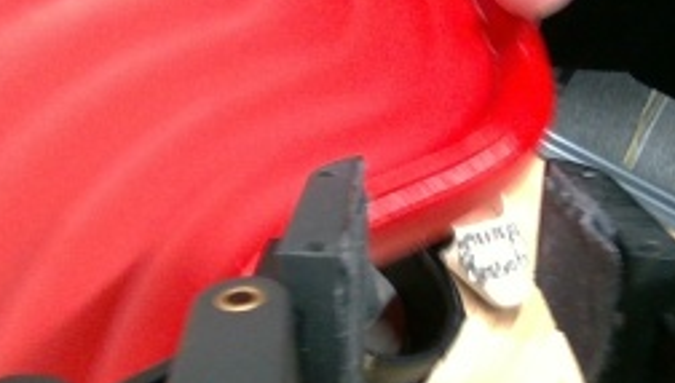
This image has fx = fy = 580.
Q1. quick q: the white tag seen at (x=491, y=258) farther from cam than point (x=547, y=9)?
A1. Yep

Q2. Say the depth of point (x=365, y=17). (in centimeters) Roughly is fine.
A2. It's 19 cm away.

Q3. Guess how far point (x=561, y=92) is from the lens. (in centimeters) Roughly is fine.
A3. Depth: 156 cm.

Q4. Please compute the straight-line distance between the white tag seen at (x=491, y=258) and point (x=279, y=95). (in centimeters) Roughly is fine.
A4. About 33 cm apart.

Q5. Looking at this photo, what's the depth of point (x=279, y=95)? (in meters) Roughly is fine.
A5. It's roughly 0.17 m from the lens.

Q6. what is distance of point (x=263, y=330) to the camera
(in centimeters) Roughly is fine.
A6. It's about 7 cm away.

